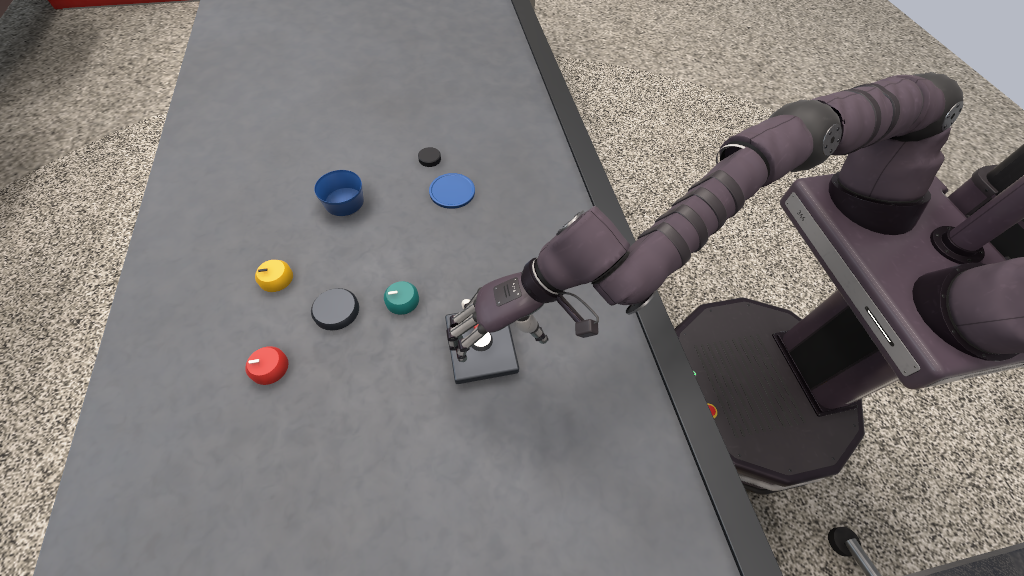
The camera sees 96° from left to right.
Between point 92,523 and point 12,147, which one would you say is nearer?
point 92,523

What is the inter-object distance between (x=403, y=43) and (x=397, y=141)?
0.450 m

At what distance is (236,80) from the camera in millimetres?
1298

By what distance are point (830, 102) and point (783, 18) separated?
3.251m

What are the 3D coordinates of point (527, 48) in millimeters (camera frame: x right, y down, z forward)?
(48, -746, 1435)

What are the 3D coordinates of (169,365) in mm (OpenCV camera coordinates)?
(-627, 142, 843)

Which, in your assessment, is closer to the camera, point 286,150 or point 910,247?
point 910,247

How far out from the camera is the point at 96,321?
1744 millimetres

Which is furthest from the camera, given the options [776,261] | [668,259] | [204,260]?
[776,261]

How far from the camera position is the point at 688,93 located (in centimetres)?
264.0

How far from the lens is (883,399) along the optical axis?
66.45 inches

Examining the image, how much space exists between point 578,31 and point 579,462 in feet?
9.605

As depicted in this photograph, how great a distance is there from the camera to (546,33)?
2.925 metres

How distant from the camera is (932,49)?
2.985 metres

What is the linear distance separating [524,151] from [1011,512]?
6.383ft

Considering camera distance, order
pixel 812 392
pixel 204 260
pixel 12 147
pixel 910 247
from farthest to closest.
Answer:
pixel 12 147 > pixel 812 392 > pixel 204 260 > pixel 910 247

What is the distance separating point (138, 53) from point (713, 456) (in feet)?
11.572

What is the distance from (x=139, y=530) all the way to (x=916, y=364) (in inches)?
49.73

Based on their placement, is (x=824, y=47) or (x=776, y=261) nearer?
(x=776, y=261)

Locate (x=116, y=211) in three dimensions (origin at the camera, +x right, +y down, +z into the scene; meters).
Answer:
(-1.743, -0.337, 2.031)

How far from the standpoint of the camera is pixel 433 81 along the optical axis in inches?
52.28

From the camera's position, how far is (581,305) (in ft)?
3.093

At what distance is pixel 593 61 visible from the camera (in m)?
2.778
